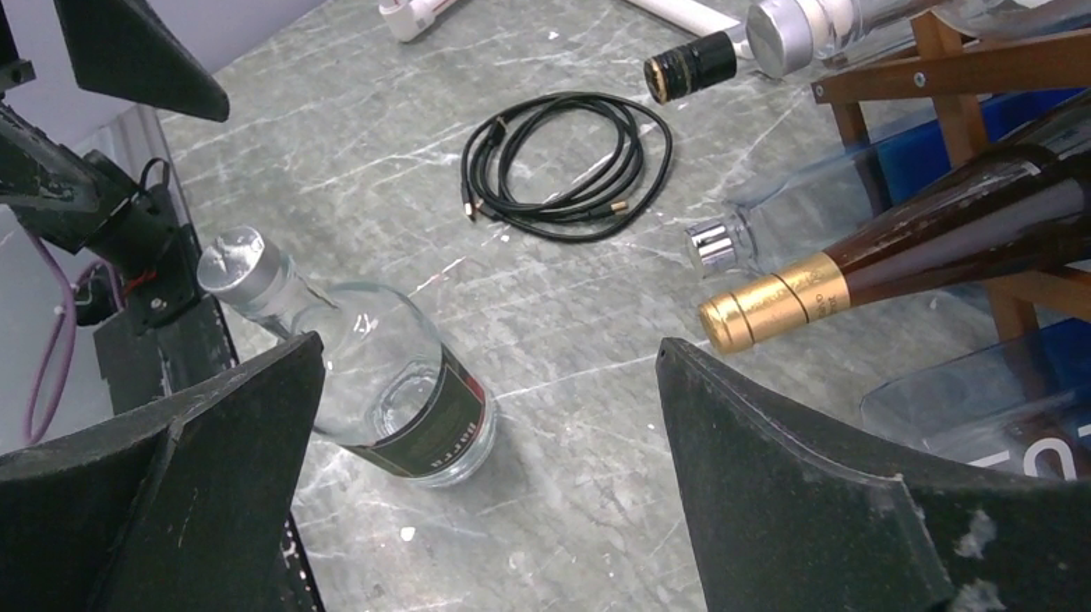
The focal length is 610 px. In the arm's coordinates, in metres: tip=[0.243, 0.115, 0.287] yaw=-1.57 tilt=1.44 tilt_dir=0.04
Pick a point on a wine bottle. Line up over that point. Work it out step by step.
Wine bottle: at (998, 222)
Going straight down, the gripper lands at: (625, 536)
Offset right in the picture ≈ 0.188 m
Offset up in the picture ≈ 0.095 m
Picture right, in the arm's axes = (cos(yaw), sin(yaw)) = (cos(-1.57), sin(-1.57)) = (0.001, -1.000)
Picture up, in the arm's axes = (-sin(yaw), cos(yaw)) = (1.000, 0.001)
Move = offset right · picture right + offset up · picture up = 0.188 · (0.001, -1.000) + 0.095 · (1.000, 0.001) = (0.095, -0.188) m
New position = tip + move = (0.243, 0.115) + (0.095, -0.188) = (0.338, -0.073) m
Distance to move = √(0.095² + (-0.188)²) = 0.211 m
Lined up before moving (within 0.02 m)? 0.211 ≥ 0.02, so no
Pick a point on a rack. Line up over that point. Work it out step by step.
Rack: at (949, 69)
Going straight down, the gripper lands at: (625, 536)
Offset right in the picture ≈ 0.190 m
Offset up in the picture ≈ 0.172 m
Picture right, in the arm's axes = (cos(yaw), sin(yaw)) = (cos(-1.57), sin(-1.57)) = (0.001, -1.000)
Picture up, in the arm's axes = (-sin(yaw), cos(yaw)) = (1.000, 0.001)
Move = offset right · picture right + offset up · picture up = 0.190 · (0.001, -1.000) + 0.172 · (1.000, 0.001) = (0.172, -0.190) m
New position = tip + move = (0.243, 0.115) + (0.172, -0.190) = (0.415, -0.075) m
Distance to move = √(0.172² + (-0.190)²) = 0.256 m
Lined up before moving (within 0.02 m)? 0.256 ≥ 0.02, so no
